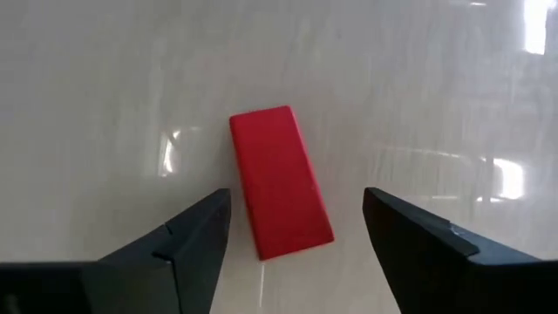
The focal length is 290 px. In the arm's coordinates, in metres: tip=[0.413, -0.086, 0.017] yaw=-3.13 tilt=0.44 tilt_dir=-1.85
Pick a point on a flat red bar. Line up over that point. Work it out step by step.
Flat red bar: pixel (279, 182)
Going straight down, the gripper lands at: (302, 201)
Gap right in the picture ≈ -0.009 m
Gap up in the picture ≈ 0.007 m
Picture right, in the arm's axes = (cos(yaw), sin(yaw)) = (cos(-3.13), sin(-3.13)) = (-1.000, -0.012)
Picture up, in the arm's axes = (-sin(yaw), cos(yaw)) = (0.012, -1.000)
Move = gap right × picture right + gap up × picture up = -0.009 × (-1.000, -0.012) + 0.007 × (0.012, -1.000) = (0.009, -0.007) m
Goal = tip + move = (0.413, -0.086) + (0.009, -0.007) = (0.422, -0.093) m
Length of the move = √(0.009² + (-0.007)²) = 0.011 m
Lined up before the move (within 0.02 m)? 0.011 < 0.02, so yes
